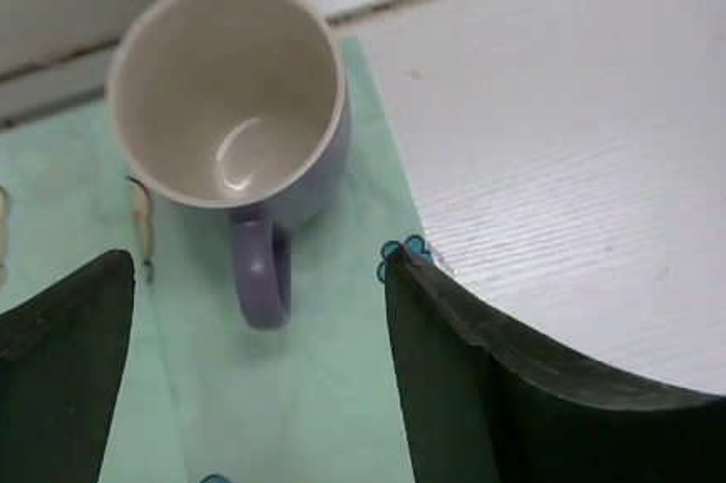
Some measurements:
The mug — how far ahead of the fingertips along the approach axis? 11 centimeters
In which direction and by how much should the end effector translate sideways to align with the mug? 2 centimeters to the left
